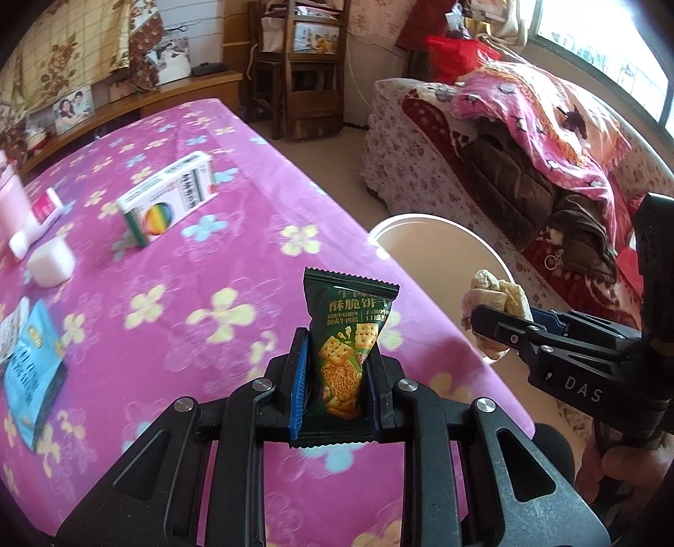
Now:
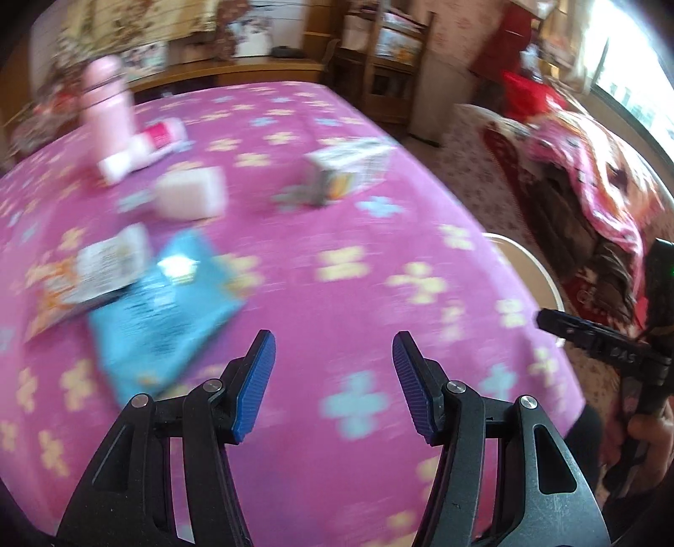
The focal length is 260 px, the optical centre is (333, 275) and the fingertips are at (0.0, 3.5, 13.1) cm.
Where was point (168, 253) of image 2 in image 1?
[27, 323]
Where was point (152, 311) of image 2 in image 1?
[24, 370]
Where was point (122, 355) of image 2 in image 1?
[14, 404]
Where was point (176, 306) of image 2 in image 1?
[33, 366]
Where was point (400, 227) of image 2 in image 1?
[216, 249]
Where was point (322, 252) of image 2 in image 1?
[133, 297]
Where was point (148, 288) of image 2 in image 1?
[21, 351]
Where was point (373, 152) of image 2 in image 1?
[179, 173]
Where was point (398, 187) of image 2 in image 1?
[235, 196]
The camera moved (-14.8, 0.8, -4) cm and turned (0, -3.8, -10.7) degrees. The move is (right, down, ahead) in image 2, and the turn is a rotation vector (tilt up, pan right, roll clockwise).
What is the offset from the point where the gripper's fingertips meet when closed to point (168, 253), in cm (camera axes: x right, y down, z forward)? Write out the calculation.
Same point in image 1: (27, 323)
Lens distortion: too large to triangulate
Estimated depth ≈ 15.6 cm
Right of the camera ≈ -11.6 cm
Down from the camera ≈ -1.5 cm
Offset = (right, down, depth) - fingertips = (-11.6, -1.5, 15.6) - (0.0, 3.5, 13.1) = (-11.6, -5.0, 2.5) cm
Is that point where the fingertips would close? no
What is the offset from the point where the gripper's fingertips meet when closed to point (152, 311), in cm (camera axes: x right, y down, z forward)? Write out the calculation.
Same point in image 1: (24, 370)
Lens distortion: too large to triangulate
Estimated depth ≈ 13.5 cm
Right of the camera ≈ -11.5 cm
Down from the camera ≈ 2.3 cm
Offset = (right, down, depth) - fingertips = (-11.5, 2.3, 13.5) - (0.0, 3.5, 13.1) = (-11.5, -1.2, 0.4) cm
Is that point where the fingertips would close? no
